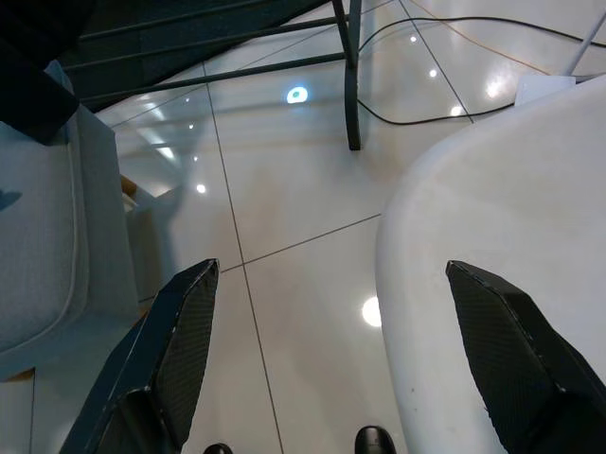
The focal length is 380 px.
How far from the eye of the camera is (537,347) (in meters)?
0.072

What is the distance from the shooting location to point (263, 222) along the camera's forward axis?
87.4cm

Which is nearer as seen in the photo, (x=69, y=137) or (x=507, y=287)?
(x=507, y=287)

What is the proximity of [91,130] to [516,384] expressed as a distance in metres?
0.797

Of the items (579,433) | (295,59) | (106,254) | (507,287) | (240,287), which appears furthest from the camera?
(295,59)

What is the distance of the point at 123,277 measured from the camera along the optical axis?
66.7 cm

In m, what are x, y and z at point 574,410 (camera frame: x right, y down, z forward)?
(0.046, 0.032, 0.065)

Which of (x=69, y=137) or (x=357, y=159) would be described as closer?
(x=69, y=137)

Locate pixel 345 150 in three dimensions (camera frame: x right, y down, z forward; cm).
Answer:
(10.0, -16.7, 89.2)

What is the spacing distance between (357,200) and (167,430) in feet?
2.570

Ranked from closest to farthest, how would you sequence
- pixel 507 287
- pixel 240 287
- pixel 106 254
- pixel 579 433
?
1. pixel 579 433
2. pixel 507 287
3. pixel 106 254
4. pixel 240 287

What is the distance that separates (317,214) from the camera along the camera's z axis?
2.781 feet

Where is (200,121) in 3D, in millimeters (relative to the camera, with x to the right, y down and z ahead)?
(-280, -278, 1054)

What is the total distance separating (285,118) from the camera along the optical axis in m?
0.975

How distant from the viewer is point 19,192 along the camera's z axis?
1.966ft

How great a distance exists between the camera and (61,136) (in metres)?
0.632

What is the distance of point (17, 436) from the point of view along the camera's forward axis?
871 mm

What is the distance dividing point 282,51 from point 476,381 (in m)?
1.109

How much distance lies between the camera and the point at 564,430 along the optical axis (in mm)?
67

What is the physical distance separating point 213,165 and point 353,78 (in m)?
0.410

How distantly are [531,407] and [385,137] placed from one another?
0.851m

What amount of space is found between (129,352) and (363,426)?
2.272 feet

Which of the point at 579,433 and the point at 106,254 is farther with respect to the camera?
the point at 106,254
